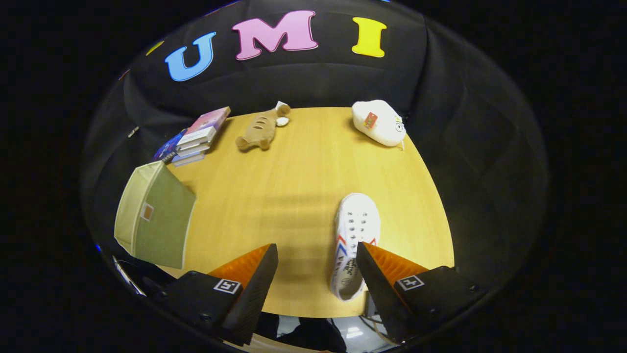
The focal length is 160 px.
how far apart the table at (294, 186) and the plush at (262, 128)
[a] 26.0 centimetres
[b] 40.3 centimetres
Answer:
[a]
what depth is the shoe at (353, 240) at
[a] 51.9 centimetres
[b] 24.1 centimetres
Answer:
[b]
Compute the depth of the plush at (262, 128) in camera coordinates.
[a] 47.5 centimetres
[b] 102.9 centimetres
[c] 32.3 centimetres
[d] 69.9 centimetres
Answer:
[a]
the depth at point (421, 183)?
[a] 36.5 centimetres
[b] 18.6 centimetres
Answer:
[a]
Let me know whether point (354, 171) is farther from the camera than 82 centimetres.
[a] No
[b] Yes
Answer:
[a]
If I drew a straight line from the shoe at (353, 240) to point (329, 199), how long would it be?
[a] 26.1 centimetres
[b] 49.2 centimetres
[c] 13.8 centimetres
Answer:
[c]
